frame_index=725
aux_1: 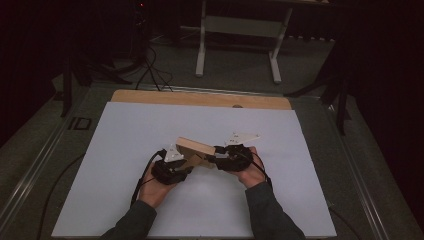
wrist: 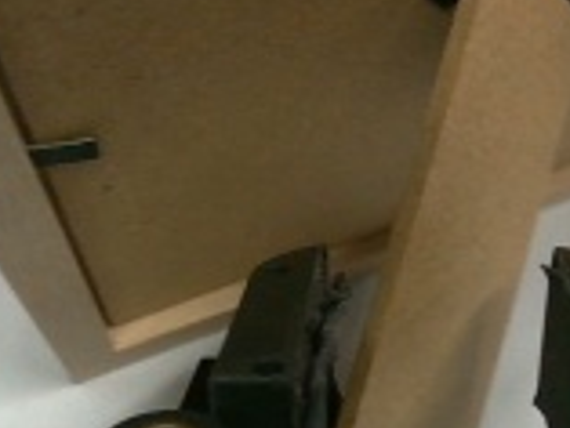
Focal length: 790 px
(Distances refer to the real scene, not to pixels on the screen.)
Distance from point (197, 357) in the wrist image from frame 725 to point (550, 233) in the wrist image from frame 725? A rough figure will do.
~8 cm
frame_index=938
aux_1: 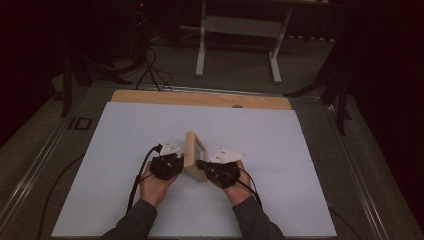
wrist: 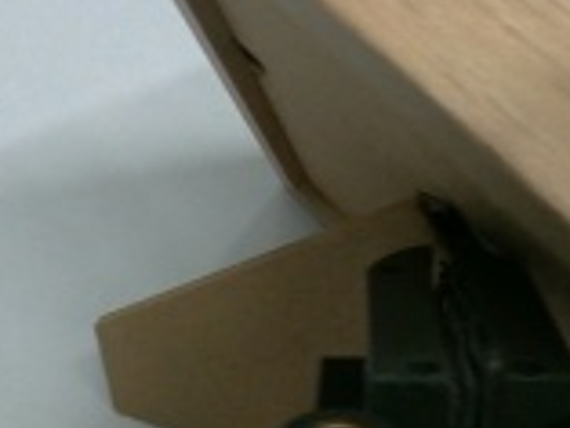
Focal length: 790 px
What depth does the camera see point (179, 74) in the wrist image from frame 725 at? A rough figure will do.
~10 cm
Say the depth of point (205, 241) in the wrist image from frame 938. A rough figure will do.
~19 cm
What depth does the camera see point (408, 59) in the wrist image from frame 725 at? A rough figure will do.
~12 cm
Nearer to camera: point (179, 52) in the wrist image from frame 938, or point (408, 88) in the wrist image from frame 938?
Point (408, 88) in the wrist image from frame 938
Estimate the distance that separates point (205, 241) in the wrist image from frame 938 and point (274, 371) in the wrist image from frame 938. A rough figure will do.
~6 cm
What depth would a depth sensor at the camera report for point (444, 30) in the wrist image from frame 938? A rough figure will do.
~6 cm
